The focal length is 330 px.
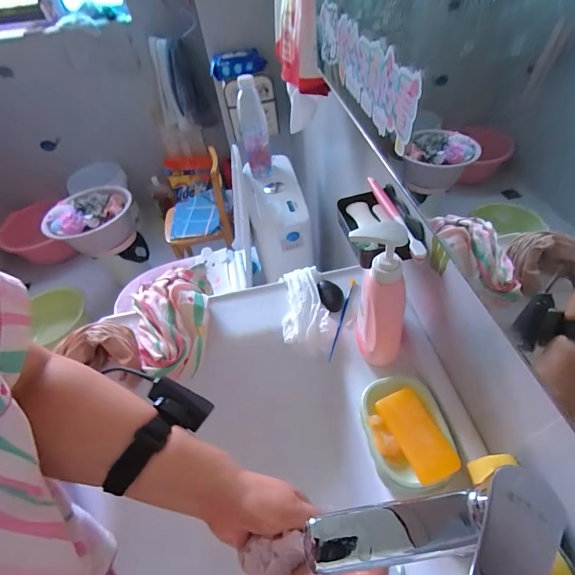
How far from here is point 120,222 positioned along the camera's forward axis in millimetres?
1861

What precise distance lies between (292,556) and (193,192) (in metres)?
2.231

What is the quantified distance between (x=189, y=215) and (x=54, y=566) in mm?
1621

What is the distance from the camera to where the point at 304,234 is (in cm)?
87.8

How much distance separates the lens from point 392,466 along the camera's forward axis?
367mm

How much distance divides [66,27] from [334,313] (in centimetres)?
216.9

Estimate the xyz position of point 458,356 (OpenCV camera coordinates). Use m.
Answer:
(0.219, 0.090, 0.415)

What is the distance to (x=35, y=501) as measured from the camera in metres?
0.254

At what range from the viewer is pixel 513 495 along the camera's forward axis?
7.94 inches

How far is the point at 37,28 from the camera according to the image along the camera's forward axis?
5.992 ft

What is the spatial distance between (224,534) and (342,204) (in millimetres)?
439

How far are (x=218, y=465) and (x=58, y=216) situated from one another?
5.671 ft

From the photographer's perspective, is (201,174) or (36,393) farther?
(201,174)

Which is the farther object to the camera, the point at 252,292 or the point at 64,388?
the point at 252,292

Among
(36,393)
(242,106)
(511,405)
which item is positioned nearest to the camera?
(36,393)

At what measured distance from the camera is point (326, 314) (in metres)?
0.514

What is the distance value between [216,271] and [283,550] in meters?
1.105

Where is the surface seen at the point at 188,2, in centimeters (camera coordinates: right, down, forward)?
(-38.5, -111.7, 140.5)

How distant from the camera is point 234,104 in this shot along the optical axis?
50.82 inches

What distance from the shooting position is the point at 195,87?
174.4 centimetres

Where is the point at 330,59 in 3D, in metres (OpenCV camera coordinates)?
(0.036, -0.185, 0.283)

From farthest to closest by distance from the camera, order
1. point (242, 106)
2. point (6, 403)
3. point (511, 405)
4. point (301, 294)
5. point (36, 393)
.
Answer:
point (242, 106) > point (301, 294) > point (511, 405) > point (36, 393) > point (6, 403)
